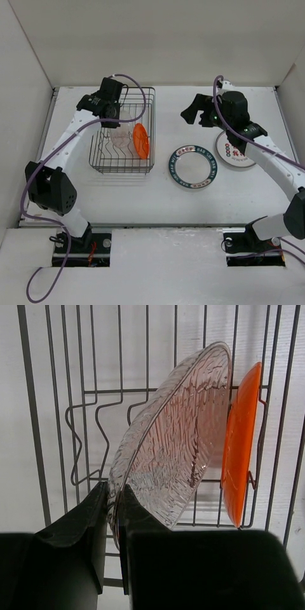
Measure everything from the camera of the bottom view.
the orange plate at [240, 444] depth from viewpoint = 18 centimeters
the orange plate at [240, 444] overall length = 12 centimeters
